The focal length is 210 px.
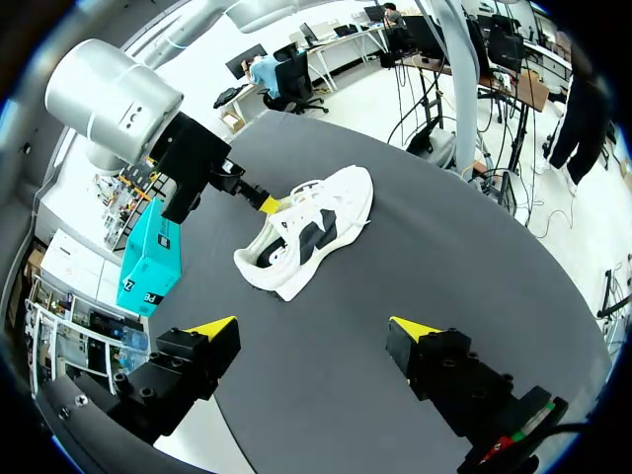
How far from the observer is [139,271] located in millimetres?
471

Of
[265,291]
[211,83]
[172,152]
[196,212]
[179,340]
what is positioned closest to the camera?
[179,340]

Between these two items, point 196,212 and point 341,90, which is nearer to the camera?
point 196,212

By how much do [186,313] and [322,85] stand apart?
3718 mm

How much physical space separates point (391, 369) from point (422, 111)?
2172 millimetres

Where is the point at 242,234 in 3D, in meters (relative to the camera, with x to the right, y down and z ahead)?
(-0.184, -0.019, 0.515)

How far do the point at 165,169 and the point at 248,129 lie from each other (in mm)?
931

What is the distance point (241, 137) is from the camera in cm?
91.0

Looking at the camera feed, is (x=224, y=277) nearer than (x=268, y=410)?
No

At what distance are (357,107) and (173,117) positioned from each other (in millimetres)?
2453

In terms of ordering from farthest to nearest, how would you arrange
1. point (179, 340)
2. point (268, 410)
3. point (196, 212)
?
point (196, 212) → point (268, 410) → point (179, 340)

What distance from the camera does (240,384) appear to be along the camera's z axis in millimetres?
319

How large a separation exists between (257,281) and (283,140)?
0.537 meters

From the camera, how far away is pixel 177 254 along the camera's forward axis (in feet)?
2.052

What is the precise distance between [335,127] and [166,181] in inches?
133.73

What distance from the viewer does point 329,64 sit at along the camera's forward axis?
271.5 cm

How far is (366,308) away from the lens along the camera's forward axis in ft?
0.978

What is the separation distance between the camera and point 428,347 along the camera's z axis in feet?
0.207

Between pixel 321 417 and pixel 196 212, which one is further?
pixel 196 212

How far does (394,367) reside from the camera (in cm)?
23.7

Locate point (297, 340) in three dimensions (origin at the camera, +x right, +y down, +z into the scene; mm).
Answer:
(-27, 164, 321)

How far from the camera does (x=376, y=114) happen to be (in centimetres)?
181.2

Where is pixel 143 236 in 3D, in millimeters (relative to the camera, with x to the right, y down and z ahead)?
(-821, -27, 758)
